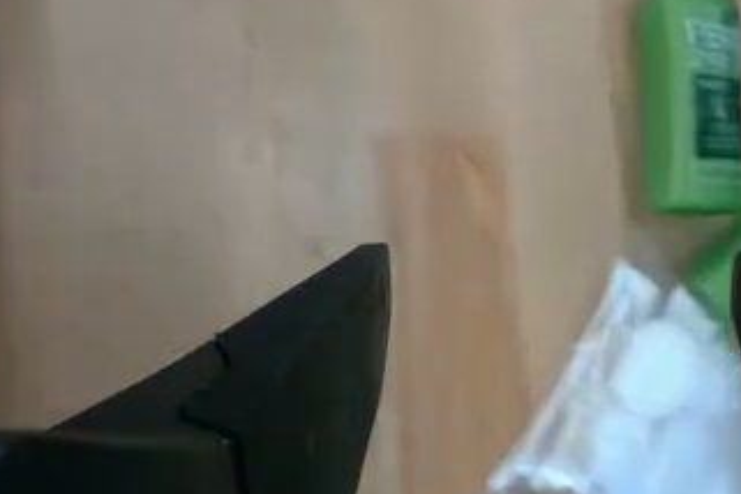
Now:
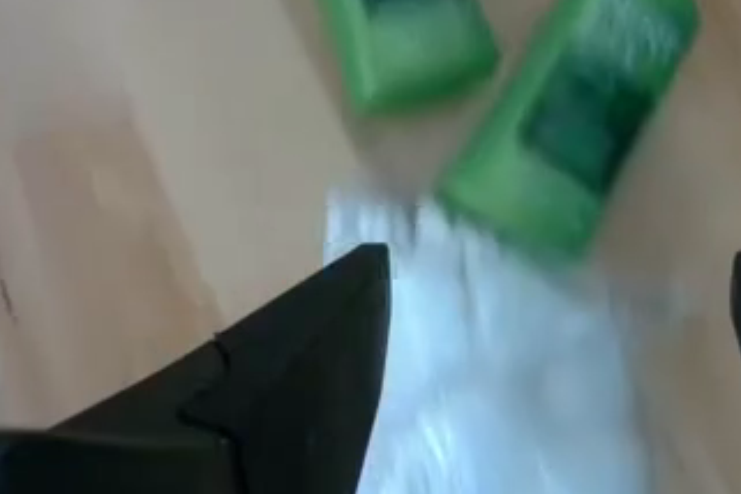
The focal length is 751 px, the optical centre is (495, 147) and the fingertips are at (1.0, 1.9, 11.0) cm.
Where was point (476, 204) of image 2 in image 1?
[713, 301]
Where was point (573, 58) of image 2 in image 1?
out of view
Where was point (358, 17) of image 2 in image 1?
[685, 151]
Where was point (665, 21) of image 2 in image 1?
out of view
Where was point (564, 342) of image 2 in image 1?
[736, 411]
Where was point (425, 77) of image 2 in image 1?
[712, 206]
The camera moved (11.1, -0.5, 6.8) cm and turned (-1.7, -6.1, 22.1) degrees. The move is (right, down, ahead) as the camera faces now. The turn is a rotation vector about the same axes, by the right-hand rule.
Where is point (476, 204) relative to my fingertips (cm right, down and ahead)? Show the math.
In image 1: (713, 301)
Lens distortion: small
Corrected for the turn = (713, 301) rotated by (1.7, 6.1, -22.1) degrees = (840, 172)
Parallax in x = 840 - 476 = 364 px
Pixels from centre = 840 - 495 = 345 px
Depth = (focal length * move right - pixels from centre * move ahead) / parallax = (751 * 11.1 - 345 * 6.8) / 364 = (8336.1 - 2346) / 364 = 5990.1 / 364 = 16.5 cm
Right of the camera = (x - centre x) * depth / focal length = (476 - 495) * 16.5 / 751 = -0.4 cm
Down from the camera = (y - centre y) * depth / focal length = (204 - 147) * 16.5 / 751 = 1.3 cm
Offset = (right, down, depth) - fingertips = (-0.4, 1.3, 16.5) - (1.0, 1.9, 11.0) = (-1.4, -0.6, 5.5) cm
Between the fingers? no
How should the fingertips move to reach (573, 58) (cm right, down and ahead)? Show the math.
In image 1: out of view, so can't triangulate
Depth by eye: about 17.3 cm
Right of the camera = (x - centre x) * depth / focal length = (573 - 495) * 17.3 / 751 = 1.8 cm
Down from the camera = (y - centre y) * depth / focal length = (58 - 147) * 17.3 / 751 = -2.1 cm
Offset = (right, down, depth) - fingertips = (1.8, -2.1, 17.3) - (1.0, 1.9, 11.0) = (0.8, -4.0, 6.3) cm
Between the fingers? no
